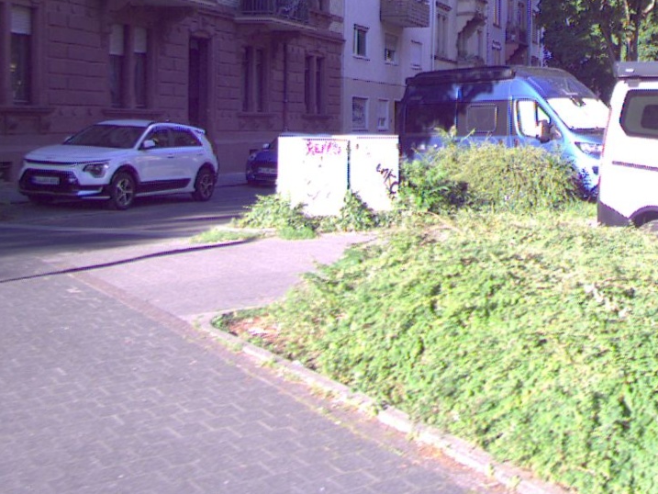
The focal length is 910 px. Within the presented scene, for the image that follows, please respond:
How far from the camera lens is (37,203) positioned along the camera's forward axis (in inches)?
667

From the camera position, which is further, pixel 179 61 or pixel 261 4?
pixel 261 4

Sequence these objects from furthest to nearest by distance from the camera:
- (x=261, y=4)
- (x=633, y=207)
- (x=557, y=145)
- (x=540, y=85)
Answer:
(x=261, y=4) → (x=540, y=85) → (x=557, y=145) → (x=633, y=207)

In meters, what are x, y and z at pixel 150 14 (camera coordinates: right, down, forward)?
(-4.56, -5.82, 24.14)

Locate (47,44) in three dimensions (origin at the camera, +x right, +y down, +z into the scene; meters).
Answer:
(-6.03, -4.27, 20.59)

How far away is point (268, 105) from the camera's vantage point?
30258 mm

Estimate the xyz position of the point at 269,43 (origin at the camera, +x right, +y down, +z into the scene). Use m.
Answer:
(-1.92, -6.42, 30.03)

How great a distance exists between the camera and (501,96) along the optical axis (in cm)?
1673

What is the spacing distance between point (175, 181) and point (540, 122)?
279 inches

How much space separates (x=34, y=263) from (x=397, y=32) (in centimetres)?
3382

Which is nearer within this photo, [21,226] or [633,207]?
[633,207]

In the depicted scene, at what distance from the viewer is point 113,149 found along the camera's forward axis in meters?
16.4

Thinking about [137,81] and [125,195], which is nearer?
[125,195]

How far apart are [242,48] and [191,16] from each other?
8.59 ft

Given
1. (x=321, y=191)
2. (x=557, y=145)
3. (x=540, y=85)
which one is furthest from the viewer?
(x=540, y=85)

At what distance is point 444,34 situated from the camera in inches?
1896

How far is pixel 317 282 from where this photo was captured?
6562 millimetres

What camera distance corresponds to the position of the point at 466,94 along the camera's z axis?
17.5 m

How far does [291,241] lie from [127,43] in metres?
14.6

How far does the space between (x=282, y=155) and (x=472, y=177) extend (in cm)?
356

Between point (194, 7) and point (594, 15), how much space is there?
38.8ft

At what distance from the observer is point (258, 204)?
11699 millimetres

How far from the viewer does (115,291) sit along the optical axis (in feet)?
25.3
